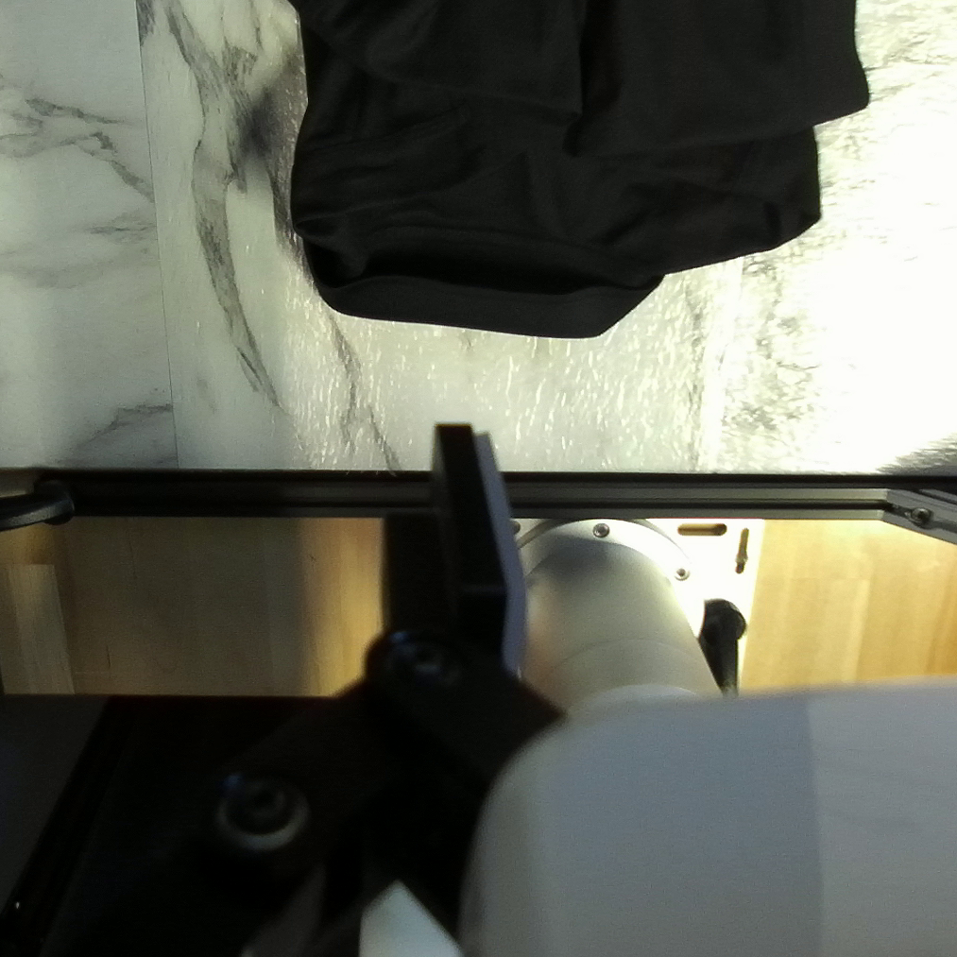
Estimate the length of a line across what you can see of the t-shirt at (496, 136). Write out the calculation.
Real size ~ 24.8 cm
Edges: (298, 136), (812, 136)
Apparent size = 812 - 298 = 514 px
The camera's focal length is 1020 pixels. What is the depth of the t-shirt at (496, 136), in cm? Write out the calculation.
Depth = focal length * real size / apparent size = 1020 * 24.8 / 514 = 49.2 cm
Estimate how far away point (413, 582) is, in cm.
12.6
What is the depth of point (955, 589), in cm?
60.1
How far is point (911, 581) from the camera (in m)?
0.602
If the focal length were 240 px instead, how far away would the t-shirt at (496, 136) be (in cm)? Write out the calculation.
Depth = focal length * real size / apparent size = 240 * 24.8 / 514 = 11.6 cm
